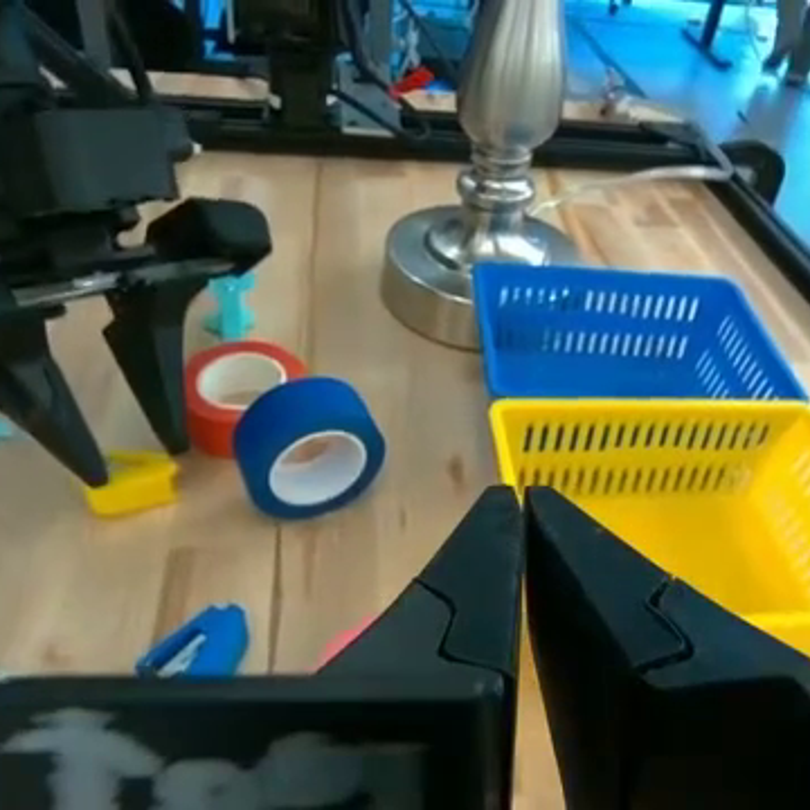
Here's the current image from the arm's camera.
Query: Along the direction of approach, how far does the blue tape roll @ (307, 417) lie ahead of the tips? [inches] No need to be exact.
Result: I'd say 7 in.
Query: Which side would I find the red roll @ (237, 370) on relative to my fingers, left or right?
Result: left
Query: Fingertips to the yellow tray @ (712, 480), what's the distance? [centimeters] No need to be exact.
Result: It measures 27 cm.
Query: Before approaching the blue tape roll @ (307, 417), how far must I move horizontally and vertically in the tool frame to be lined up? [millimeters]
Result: It's 75 mm left and 53 mm down.
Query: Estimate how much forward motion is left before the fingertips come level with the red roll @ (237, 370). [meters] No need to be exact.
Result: The red roll @ (237, 370) is 0.26 m ahead.
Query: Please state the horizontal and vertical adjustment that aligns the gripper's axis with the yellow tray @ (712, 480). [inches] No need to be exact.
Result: Move 4 in right and 4 in down.
